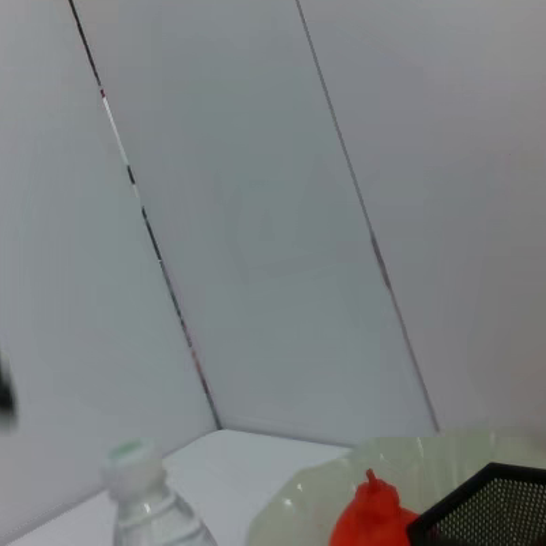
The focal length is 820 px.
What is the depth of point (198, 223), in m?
0.951
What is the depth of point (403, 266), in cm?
70.2
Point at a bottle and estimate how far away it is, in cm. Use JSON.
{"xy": [154, 518], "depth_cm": 44.2}
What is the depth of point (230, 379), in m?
1.005
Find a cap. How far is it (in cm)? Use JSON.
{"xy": [132, 467], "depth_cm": 43.8}
